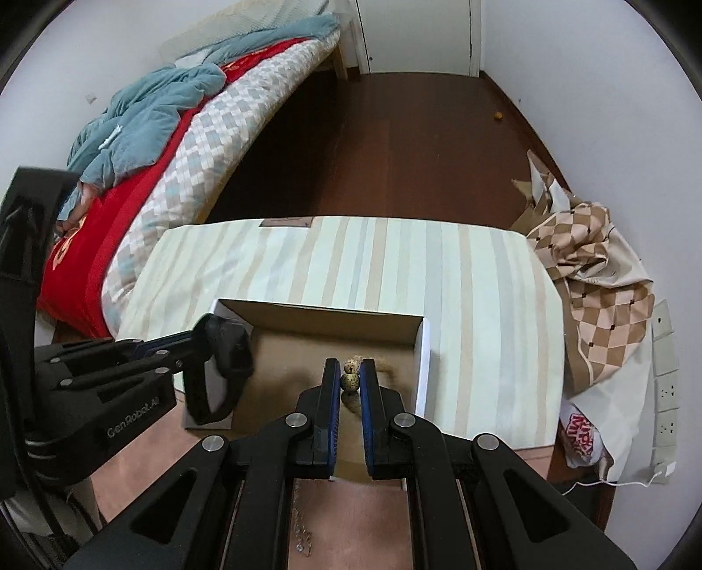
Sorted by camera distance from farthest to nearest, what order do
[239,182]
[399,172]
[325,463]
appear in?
[239,182], [399,172], [325,463]

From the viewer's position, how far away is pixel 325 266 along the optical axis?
0.296 metres

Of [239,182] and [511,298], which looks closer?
[511,298]

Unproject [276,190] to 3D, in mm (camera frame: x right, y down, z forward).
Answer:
(-304, -452, 1038)

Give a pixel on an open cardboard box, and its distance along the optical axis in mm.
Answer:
(324, 313), 208 mm

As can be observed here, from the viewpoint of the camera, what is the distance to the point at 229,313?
23.2cm

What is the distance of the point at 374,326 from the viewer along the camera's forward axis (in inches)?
8.40

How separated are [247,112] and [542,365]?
0.810m

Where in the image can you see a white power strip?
(665, 373)

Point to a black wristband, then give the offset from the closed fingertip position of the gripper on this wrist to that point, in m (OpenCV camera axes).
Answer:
(228, 351), offset (-0.078, -0.002, 0.031)

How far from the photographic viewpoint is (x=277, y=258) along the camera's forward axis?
312mm

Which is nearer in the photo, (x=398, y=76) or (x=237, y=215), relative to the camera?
(x=237, y=215)

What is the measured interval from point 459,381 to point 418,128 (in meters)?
1.290

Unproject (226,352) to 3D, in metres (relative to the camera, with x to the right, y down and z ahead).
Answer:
(-0.079, 0.035, 0.159)

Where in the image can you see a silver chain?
(303,535)

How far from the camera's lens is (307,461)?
6.2cm

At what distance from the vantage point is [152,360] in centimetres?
11.2

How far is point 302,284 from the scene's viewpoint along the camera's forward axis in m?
0.292

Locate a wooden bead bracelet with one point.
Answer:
[351,379]

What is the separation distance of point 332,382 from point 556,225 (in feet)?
2.084

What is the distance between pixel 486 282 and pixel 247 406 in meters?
0.273

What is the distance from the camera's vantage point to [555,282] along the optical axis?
44.5 centimetres
